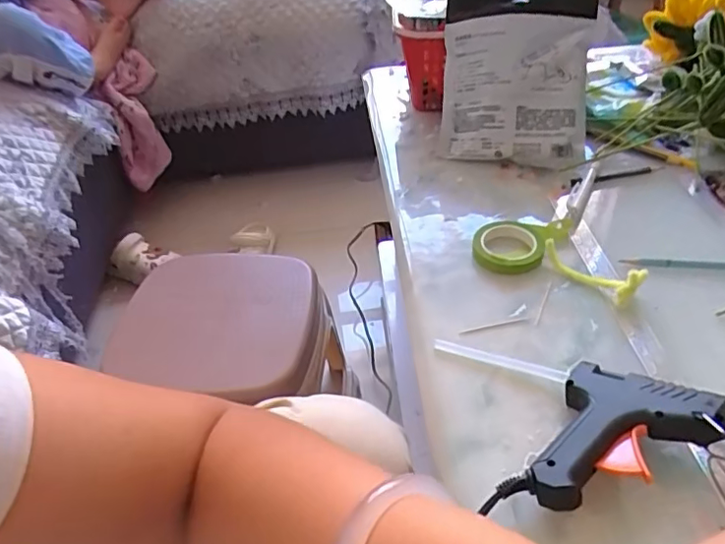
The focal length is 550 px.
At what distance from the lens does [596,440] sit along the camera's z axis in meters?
0.335

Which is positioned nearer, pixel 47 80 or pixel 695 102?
pixel 695 102

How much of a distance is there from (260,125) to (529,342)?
1.103 metres

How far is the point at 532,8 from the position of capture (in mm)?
597

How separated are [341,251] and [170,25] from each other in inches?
26.83

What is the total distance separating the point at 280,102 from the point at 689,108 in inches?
35.50

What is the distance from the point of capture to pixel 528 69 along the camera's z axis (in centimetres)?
60.0

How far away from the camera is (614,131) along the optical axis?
624 mm

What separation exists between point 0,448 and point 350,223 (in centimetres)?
109.9

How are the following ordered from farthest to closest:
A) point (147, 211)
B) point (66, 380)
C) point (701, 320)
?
point (147, 211) > point (701, 320) > point (66, 380)

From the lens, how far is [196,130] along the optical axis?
1.362m

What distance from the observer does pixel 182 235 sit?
53.90 inches

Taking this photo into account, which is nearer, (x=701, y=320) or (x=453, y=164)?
(x=701, y=320)

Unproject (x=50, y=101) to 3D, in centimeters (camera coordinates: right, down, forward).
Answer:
(-56.2, -30.7, 99.9)

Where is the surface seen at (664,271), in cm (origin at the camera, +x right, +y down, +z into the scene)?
(25.9, -0.1, 47.1)

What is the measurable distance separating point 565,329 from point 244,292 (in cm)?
43.1

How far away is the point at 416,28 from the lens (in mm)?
667

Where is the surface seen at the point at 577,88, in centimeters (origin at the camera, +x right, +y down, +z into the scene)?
(23.3, -19.9, 59.2)

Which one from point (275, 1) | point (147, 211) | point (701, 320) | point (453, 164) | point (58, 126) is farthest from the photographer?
point (147, 211)

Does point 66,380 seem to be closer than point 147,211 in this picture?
Yes

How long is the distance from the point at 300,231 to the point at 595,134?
0.802 metres

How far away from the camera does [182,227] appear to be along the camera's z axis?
4.493 feet

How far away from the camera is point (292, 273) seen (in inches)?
28.59
